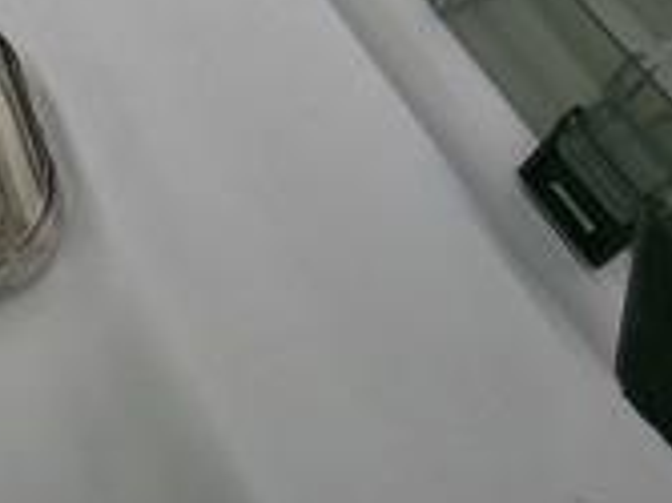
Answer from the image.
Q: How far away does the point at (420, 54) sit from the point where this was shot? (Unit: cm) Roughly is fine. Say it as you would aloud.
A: Twenty-one centimetres.
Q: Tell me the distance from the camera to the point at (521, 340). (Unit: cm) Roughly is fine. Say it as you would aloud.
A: Nineteen centimetres.
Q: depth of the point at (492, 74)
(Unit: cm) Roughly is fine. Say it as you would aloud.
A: Twenty-one centimetres.
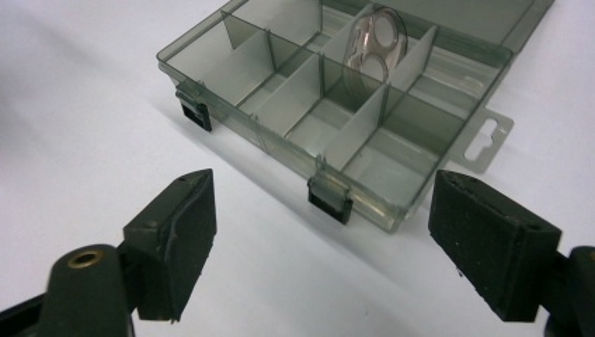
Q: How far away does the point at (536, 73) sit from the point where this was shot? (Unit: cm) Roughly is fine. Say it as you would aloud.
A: Twenty-two centimetres.
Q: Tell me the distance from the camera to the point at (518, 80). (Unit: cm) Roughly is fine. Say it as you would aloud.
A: Twenty-two centimetres.
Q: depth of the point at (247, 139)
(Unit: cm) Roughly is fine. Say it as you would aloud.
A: Twenty-two centimetres.
